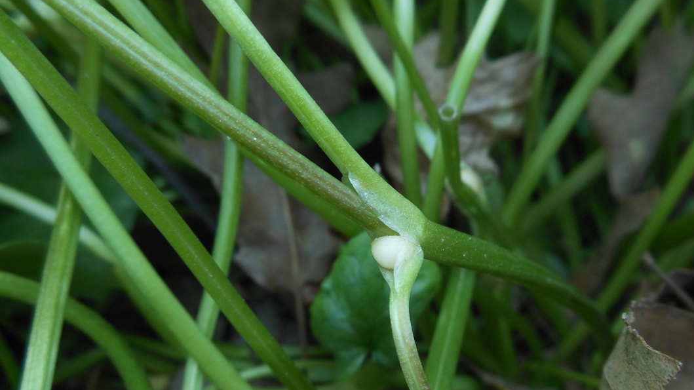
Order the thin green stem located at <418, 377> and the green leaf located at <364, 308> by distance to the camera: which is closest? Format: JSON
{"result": "thin green stem"}

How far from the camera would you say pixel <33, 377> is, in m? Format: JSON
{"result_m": 0.105}

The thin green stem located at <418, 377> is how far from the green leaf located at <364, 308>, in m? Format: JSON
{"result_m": 0.036}

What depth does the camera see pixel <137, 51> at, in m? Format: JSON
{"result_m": 0.089}

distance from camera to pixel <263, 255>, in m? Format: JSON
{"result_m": 0.152}

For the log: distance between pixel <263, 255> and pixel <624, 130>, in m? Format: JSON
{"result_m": 0.068}

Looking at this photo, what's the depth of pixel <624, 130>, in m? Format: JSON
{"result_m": 0.166}

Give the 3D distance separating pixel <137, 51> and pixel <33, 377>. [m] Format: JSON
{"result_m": 0.041}

